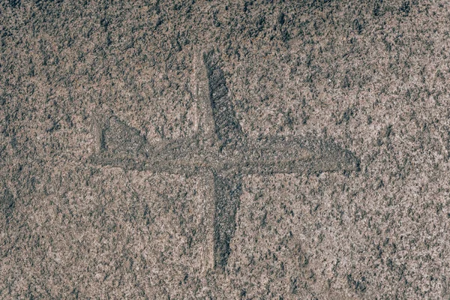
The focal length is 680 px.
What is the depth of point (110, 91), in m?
0.525
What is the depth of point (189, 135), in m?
0.516
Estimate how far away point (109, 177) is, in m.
0.518
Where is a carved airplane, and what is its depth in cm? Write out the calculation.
Pixel: (216, 154)
Endpoints: (97, 136), (358, 168)
Size in the image = sqrt((358 - 97)^2 + (168 - 136)^2) = 263 px
Real size ≈ 20.0 cm
Depth = focal length * real size / size in the image = 680 * 20.0 / 263 = 51.7 cm
